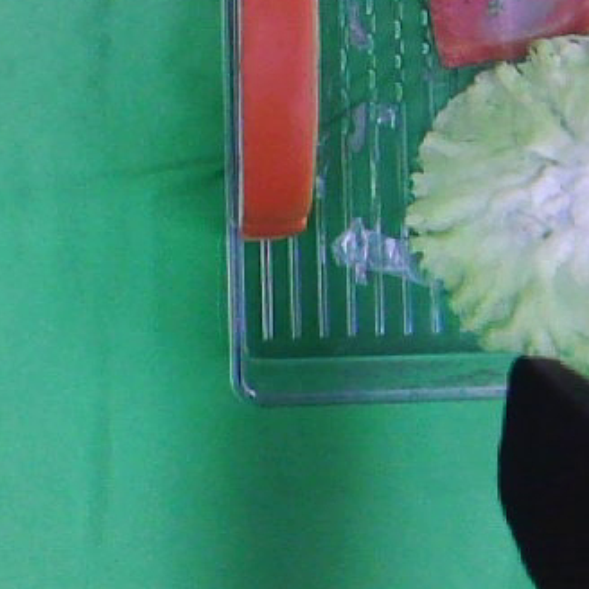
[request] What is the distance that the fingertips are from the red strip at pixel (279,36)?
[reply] 128 millimetres
